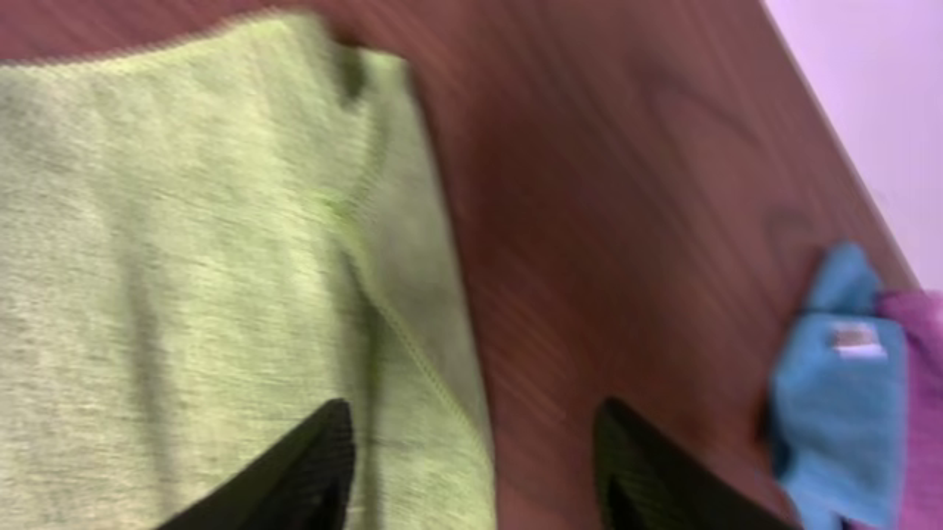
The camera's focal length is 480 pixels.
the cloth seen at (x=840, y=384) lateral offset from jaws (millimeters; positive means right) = 220
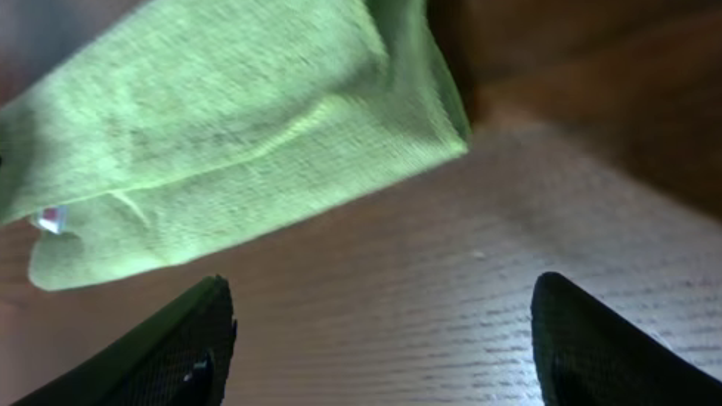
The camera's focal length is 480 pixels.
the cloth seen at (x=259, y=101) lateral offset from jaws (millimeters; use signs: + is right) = -41
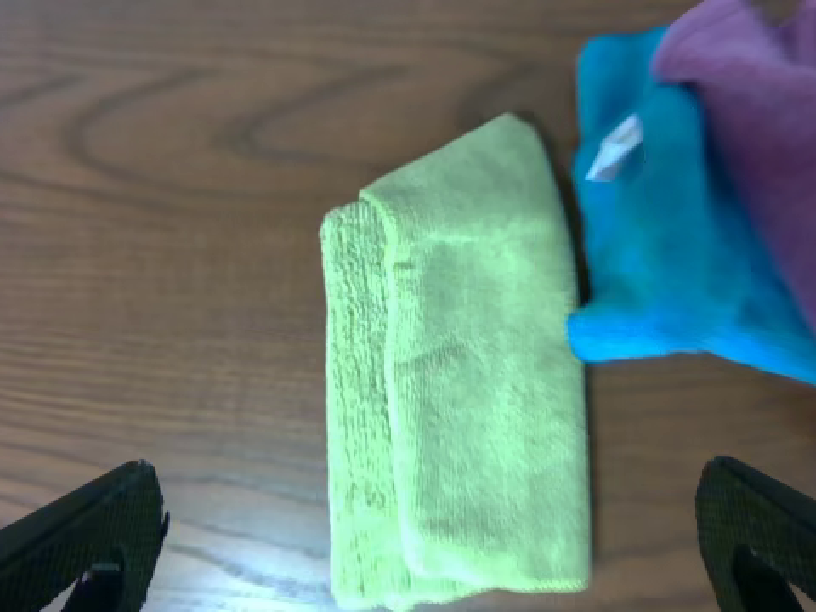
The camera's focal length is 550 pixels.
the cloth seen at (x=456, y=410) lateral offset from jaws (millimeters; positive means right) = 15
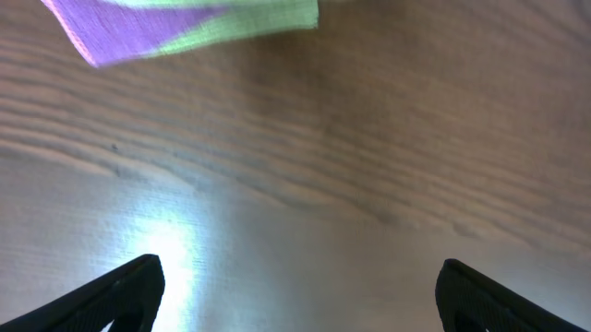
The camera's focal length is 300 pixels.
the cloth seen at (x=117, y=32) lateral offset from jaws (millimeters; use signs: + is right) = -99
